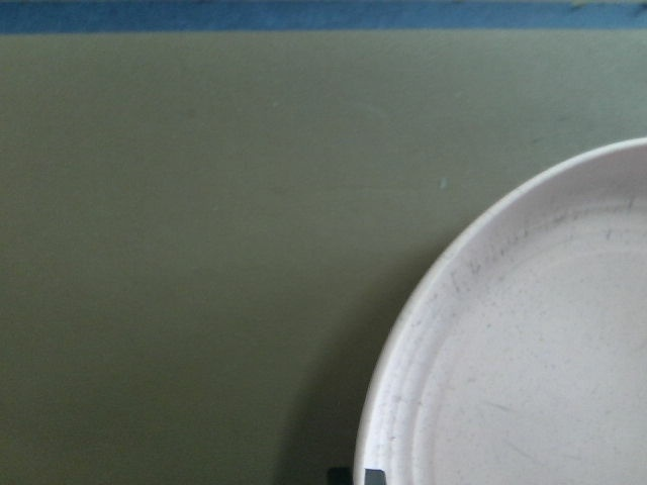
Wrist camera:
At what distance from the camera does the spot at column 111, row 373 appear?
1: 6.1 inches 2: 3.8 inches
1

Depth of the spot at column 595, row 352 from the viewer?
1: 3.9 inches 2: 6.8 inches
2

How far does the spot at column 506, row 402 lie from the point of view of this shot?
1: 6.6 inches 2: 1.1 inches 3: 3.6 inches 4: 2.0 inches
1

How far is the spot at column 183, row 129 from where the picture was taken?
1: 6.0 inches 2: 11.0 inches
1

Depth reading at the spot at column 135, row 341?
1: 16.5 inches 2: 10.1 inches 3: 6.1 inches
3

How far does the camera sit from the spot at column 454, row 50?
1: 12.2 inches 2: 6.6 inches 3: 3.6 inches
2

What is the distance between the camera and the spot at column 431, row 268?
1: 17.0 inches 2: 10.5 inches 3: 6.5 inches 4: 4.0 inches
3

